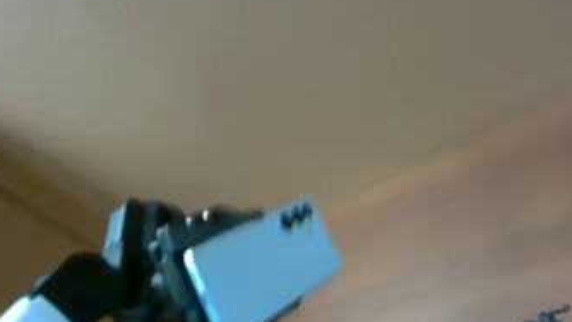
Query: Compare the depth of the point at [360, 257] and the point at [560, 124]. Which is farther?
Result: The point at [360, 257], by depth.
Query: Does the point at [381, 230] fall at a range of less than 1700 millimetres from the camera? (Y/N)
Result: Y
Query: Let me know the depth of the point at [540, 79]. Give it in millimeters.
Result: About 718 millimetres.
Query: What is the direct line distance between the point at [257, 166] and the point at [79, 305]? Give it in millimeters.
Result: Roughly 527 millimetres.
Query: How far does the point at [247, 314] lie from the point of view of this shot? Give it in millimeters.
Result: Depth: 400 millimetres.
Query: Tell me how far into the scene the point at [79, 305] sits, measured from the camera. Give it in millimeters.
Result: Depth: 459 millimetres.
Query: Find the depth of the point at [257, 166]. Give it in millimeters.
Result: It's 959 millimetres away.
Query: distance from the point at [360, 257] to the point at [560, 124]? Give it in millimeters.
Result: I'd say 329 millimetres.
